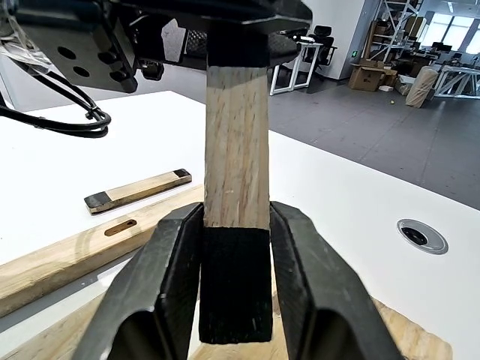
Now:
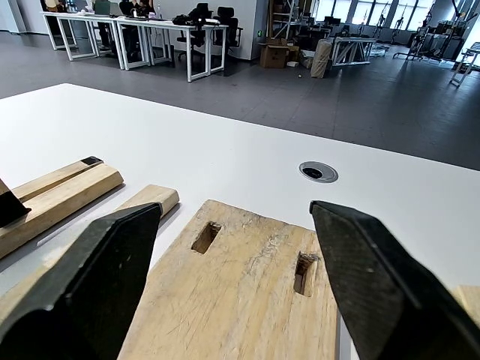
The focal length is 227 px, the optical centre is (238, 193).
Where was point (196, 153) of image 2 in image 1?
[277, 182]
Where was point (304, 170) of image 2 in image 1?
[404, 230]
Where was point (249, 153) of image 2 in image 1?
[335, 193]
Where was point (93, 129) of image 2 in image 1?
[187, 139]
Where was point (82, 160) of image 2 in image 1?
[174, 171]
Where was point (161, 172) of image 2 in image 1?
hidden
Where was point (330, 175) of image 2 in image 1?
[438, 245]
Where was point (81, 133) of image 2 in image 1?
[176, 142]
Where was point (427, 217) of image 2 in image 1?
out of view
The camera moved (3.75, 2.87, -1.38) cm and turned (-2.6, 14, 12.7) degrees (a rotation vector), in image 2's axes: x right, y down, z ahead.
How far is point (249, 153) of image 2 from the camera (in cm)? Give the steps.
Same point in image 1: (335, 193)
Lens distortion: small
Corrected for the turn = (335, 193) rotated by (2.6, -14, -12.7) degrees = (272, 169)
Parallax in x = 272 - 249 = 23 px
Pixels from centre = 272 - 238 = 34 px
Depth = (focal length × move right - pixels from centre × move ahead) / parallax = (227 × 3.75 - 34 × (-1.38)) / 23 = (851.25 - (-46.92)) / 23 = 898.17 / 23 = 39.1 cm
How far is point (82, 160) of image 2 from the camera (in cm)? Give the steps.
Same point in image 1: (174, 171)
Lens distortion: small
Corrected for the turn = (174, 171) rotated by (2.6, -14, -12.7) degrees = (103, 181)
Parallax in x = 103 - 82 = 21 px
Pixels from centre = 103 - 238 = -135 px
Depth = (focal length × move right - pixels from centre × move ahead) / parallax = (227 × 3.75 - (-135) × (-1.38)) / 21 = (851.25 - 186.3) / 21 = 664.95 / 21 = 31.7 cm
